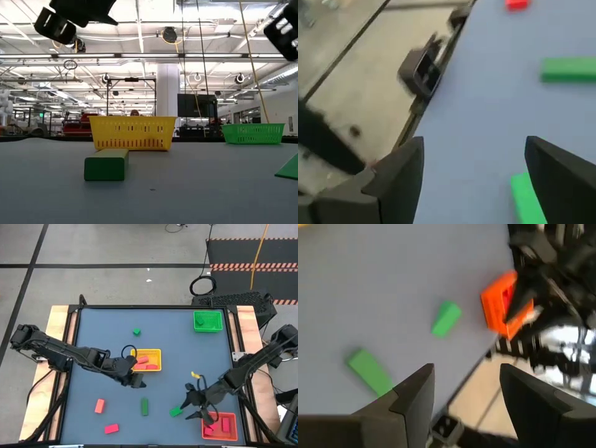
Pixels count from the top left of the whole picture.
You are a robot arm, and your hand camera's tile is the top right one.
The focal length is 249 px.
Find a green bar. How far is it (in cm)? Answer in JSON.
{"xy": [582, 71], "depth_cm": 25.2}
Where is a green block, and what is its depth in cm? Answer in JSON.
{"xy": [529, 210], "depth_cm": 18.7}
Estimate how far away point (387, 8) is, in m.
2.33
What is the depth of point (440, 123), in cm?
28.4
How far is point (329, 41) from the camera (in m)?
2.28
